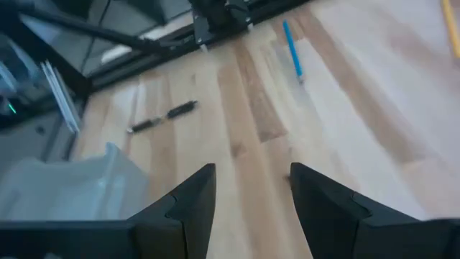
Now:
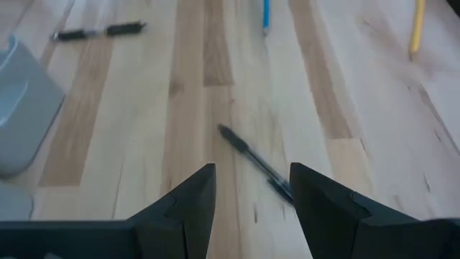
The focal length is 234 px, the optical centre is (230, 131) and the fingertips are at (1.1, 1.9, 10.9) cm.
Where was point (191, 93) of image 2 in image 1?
[251, 150]
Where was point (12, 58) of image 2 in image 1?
[114, 161]
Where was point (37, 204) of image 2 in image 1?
out of view
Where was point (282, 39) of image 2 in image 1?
[319, 81]
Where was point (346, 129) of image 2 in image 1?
[413, 150]
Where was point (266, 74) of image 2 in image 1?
[314, 116]
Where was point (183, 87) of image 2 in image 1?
[243, 147]
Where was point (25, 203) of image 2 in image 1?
out of view
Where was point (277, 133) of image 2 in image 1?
[343, 168]
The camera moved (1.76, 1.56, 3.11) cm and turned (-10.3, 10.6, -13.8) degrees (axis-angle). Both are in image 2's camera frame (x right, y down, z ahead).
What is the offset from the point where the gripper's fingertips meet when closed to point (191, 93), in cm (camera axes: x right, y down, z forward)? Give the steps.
In image 1: (251, 150)
Lens distortion: small
Without the rotation = (251, 150) rotated by (10.3, -10.6, 13.8) degrees = (208, 107)
Shift in x = 208 - 191 = 17 px
Pixels from centre = 208 - 230 = -22 px
Depth = (focal length * move right - pixels from centre * move ahead) / shift = (234 * 1.76 - (-22) * 3.11) / 17 = (411.84 - (-68.42)) / 17 = 480.26 / 17 = 28.3 cm
Right of the camera = (x - centre x) * depth / focal length = (191 - 230) * 28.3 / 234 = -4.7 cm
Down from the camera = (y - centre y) * depth / focal length = (93 - 131) * 28.3 / 234 = -4.6 cm
Offset = (right, down, depth) - fingertips = (-4.7, -4.6, 28.3) - (1.1, 1.9, 10.9) = (-5.8, -6.5, 17.4) cm
Between the fingers? no
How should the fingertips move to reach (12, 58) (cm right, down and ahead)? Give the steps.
In image 1: (114, 161)
Lens distortion: small
Without the rotation = (114, 161) rotated by (10.3, -10.6, 13.8) degrees = (54, 82)
Shift in x = 54 - 12 = 42 px
Pixels from centre = 54 - 230 = -176 px
Depth = (focal length * move right - pixels from centre * move ahead) / shift = (234 * 1.76 - (-176) * 3.11) / 42 = (411.84 - (-547.36)) / 42 = 959.2 / 42 = 22.8 cm
Right of the camera: about -21.5 cm
Down from the camera: about -7.1 cm
Offset = (right, down, depth) - fingertips = (-21.5, -7.1, 22.8) - (1.1, 1.9, 10.9) = (-22.6, -9.0, 11.9) cm
Between the fingers? no
